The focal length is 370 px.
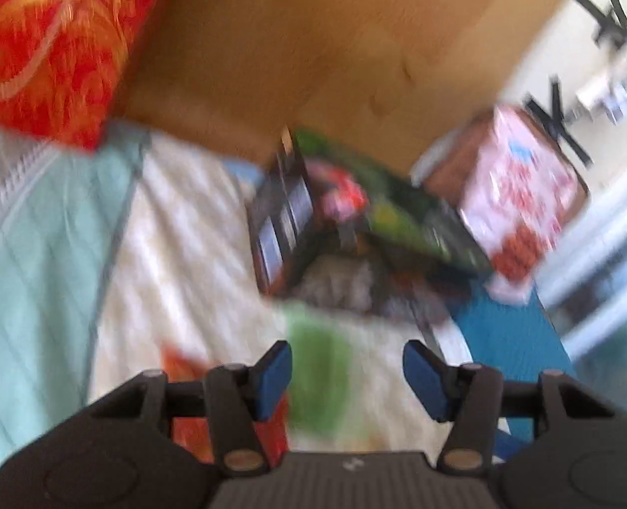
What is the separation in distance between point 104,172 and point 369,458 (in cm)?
27.1

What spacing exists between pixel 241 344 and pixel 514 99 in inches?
17.42

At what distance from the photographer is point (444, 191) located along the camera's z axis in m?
0.479

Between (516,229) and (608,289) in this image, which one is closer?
(516,229)

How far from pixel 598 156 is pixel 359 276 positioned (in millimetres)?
561

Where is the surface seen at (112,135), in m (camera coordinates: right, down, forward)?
(-0.179, -0.104, 0.282)

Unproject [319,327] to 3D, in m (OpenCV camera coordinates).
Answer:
(0.003, 0.046, 0.232)

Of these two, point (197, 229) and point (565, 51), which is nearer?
point (197, 229)

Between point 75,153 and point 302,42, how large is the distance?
0.231 meters

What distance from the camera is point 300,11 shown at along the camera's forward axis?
0.976 feet

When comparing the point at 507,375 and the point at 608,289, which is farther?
the point at 608,289

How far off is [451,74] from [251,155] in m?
0.239

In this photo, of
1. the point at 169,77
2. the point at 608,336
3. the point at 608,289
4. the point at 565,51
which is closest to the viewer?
the point at 169,77

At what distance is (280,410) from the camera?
0.606 ft

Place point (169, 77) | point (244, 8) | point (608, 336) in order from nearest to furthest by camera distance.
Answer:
point (244, 8) < point (169, 77) < point (608, 336)

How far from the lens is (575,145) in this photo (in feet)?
1.544

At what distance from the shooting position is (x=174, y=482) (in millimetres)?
51

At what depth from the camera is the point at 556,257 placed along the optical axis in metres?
0.645

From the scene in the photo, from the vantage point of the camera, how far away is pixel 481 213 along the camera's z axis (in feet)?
1.356

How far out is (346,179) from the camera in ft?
0.887

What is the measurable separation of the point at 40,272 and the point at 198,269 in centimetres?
10.5

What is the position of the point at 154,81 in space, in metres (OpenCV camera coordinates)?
(-0.162, -0.172, 0.319)

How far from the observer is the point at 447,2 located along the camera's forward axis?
0.293 meters
